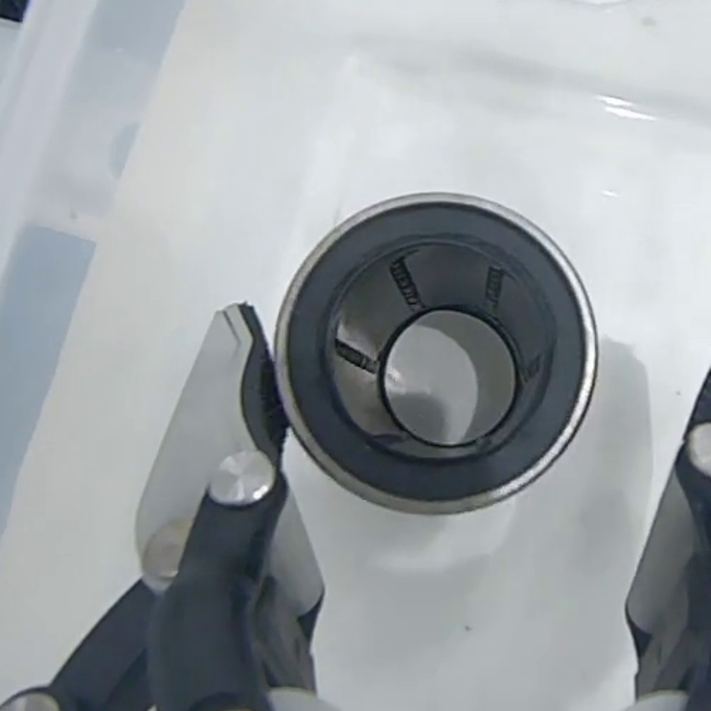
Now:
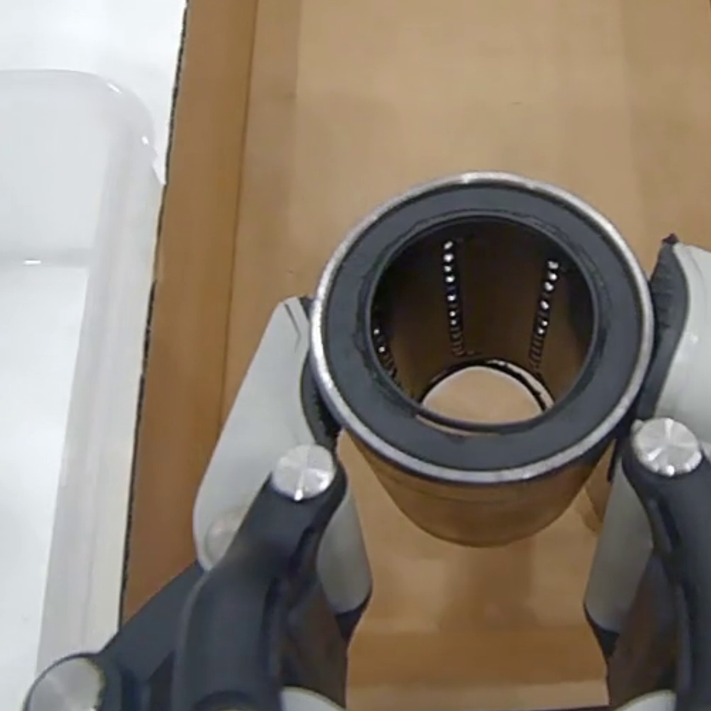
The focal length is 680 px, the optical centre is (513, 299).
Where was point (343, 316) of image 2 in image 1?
moved
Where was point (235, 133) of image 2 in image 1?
out of view
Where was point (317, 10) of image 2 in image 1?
out of view
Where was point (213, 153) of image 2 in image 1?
out of view
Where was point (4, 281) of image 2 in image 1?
[700, 140]
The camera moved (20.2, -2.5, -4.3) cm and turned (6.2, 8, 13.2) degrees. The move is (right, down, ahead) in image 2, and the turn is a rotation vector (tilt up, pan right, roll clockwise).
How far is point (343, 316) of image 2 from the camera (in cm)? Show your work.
Same point in image 1: it moved, so can't triangulate
Estimated depth ≈ 10.7 cm
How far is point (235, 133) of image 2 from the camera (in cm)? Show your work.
Same point in image 1: out of view, so can't triangulate
Estimated depth ≈ 25.1 cm
